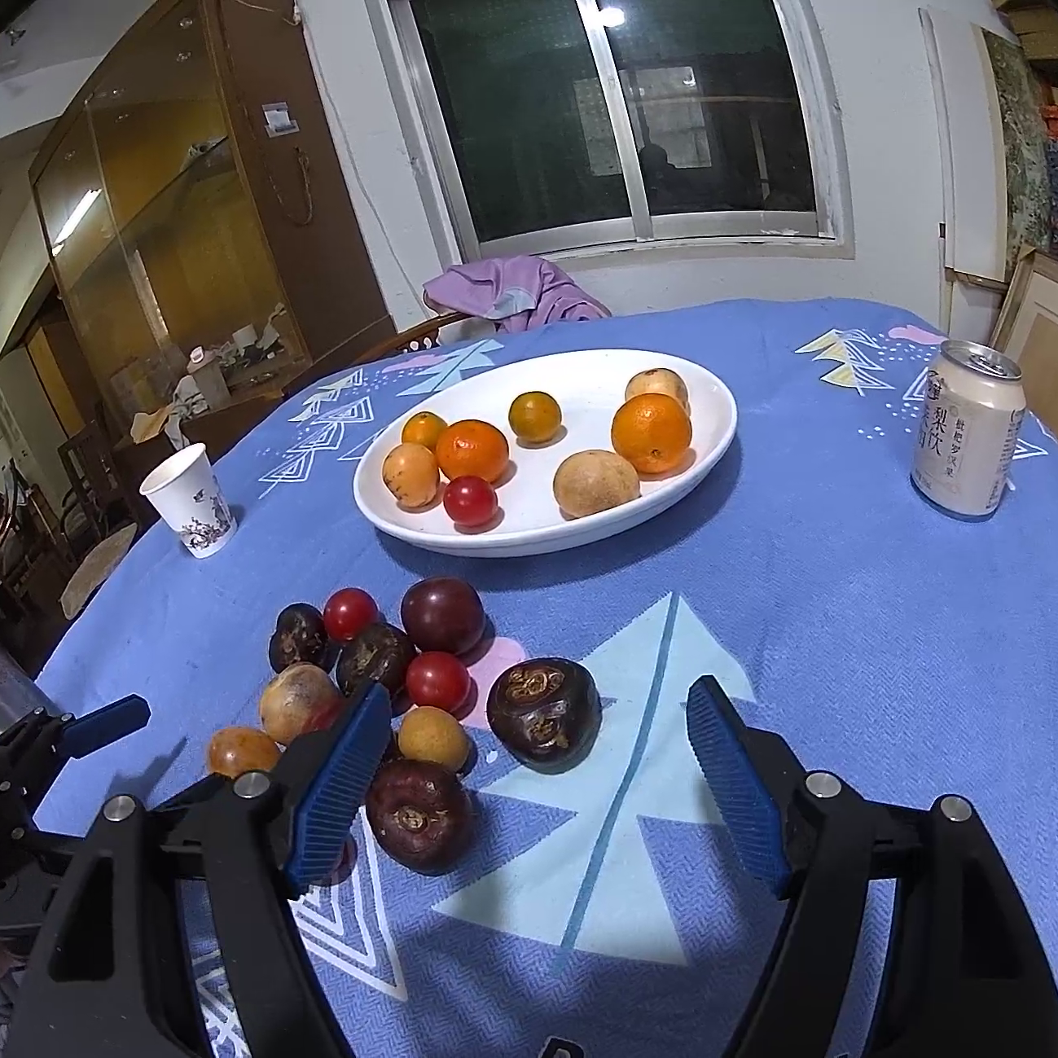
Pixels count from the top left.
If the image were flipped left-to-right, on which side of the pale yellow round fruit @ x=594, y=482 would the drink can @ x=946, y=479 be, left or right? left
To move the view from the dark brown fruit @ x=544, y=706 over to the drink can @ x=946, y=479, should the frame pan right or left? right
